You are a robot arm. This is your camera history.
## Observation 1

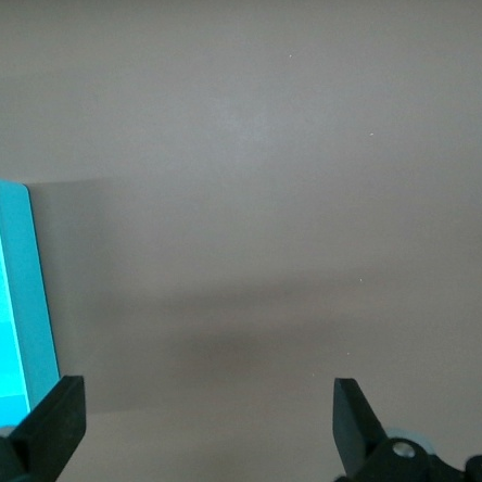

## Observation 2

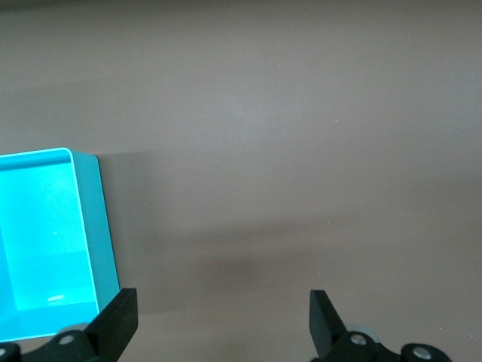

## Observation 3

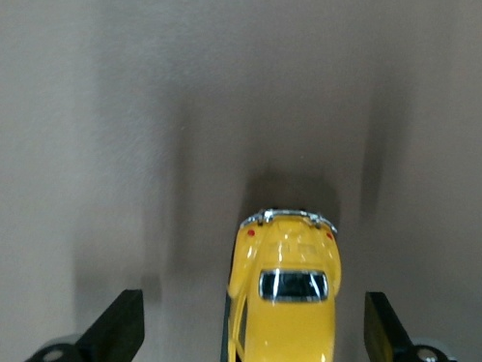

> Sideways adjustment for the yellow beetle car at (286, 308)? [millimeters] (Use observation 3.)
right 13
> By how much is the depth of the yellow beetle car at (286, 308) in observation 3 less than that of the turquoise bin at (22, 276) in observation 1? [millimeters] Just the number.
404
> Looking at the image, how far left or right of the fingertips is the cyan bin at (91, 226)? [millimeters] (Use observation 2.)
left 258
